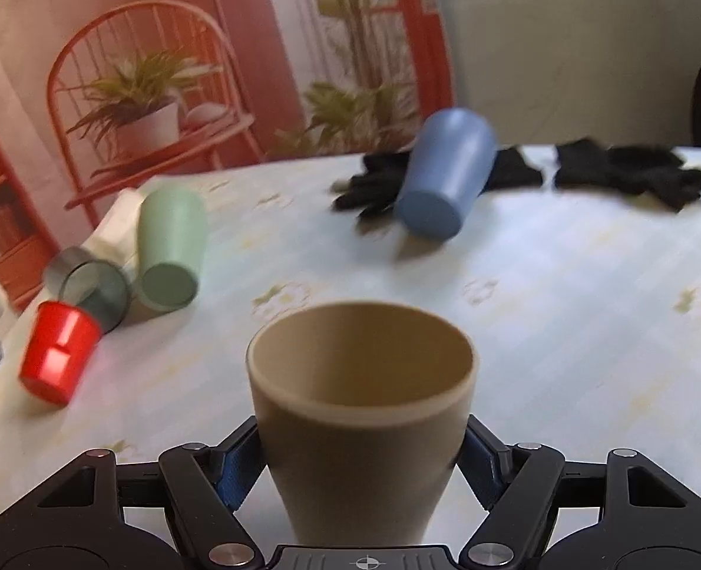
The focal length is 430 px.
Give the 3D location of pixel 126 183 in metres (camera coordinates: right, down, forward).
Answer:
(-0.485, -0.229, 0.854)

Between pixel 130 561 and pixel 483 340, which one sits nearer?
pixel 130 561

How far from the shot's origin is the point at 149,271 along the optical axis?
31.8 centimetres

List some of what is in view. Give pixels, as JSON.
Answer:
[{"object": "beige cup", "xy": [362, 400]}]

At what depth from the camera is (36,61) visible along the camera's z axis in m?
0.623

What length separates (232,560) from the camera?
0.176 ft

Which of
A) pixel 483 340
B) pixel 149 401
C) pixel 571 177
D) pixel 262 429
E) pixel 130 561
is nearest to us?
pixel 130 561

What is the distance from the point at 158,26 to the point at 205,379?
2.525ft

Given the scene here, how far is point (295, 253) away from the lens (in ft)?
1.214

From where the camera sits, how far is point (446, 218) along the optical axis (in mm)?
313

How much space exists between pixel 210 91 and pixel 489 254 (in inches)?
29.65

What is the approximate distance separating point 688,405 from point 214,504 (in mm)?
237

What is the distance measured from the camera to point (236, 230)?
0.428 m

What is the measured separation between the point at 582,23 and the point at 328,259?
1195mm

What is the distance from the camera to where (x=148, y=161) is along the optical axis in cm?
85.0

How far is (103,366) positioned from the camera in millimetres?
316

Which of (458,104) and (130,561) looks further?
(458,104)

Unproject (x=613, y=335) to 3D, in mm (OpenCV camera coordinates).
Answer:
(158, 28, 230)
